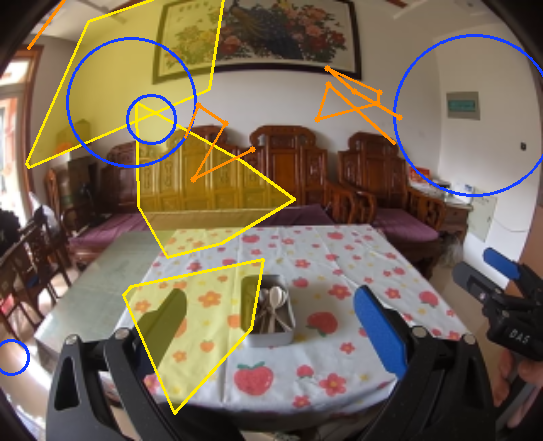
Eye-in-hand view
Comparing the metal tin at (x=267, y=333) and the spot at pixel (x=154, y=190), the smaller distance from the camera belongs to the metal tin at (x=267, y=333).
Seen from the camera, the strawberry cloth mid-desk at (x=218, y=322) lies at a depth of 49cm.
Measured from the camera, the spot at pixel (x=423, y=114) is 143cm away.
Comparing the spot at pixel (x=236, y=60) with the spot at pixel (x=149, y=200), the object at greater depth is the spot at pixel (x=149, y=200).
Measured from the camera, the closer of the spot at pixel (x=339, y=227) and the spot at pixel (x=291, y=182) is the spot at pixel (x=339, y=227).
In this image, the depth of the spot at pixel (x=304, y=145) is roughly 154cm.
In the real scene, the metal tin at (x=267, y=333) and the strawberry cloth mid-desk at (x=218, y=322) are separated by 14cm, point to point.
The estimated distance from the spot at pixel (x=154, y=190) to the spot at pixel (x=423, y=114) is 267cm.
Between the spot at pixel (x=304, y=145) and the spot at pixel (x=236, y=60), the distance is 93cm.
